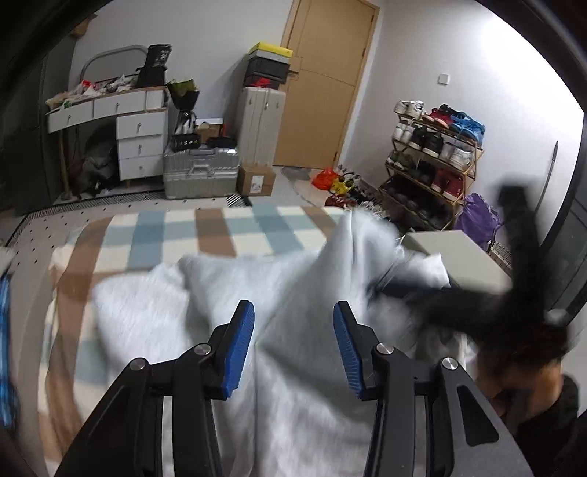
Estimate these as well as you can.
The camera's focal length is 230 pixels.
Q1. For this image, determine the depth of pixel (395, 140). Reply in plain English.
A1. Looks like 1.28 meters.

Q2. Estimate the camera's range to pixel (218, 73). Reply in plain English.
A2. Looks like 1.26 meters.

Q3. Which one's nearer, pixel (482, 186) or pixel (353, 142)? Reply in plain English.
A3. That's pixel (482, 186).

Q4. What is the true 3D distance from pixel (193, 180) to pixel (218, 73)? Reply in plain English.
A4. roughly 0.94 meters

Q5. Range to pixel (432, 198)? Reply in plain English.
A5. The camera is 1.25 meters from pixel (432, 198).

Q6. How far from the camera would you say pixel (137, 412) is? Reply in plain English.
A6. 0.04 meters or so.

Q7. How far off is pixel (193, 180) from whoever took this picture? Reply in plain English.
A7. Its depth is about 1.15 meters.

